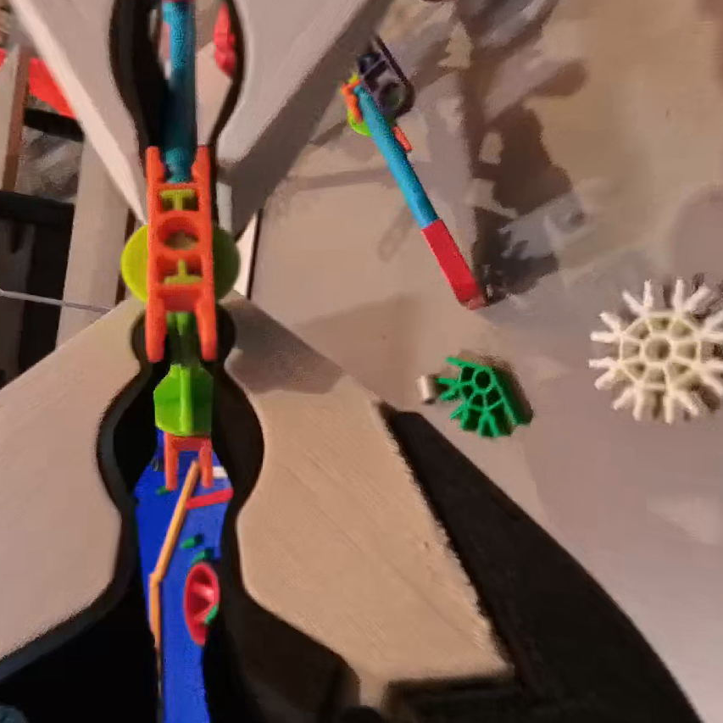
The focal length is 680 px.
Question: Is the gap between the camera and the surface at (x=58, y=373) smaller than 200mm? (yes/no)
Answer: yes

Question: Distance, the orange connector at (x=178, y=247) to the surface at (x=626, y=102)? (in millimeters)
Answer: 173mm

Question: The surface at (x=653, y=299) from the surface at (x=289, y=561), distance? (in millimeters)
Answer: 168mm

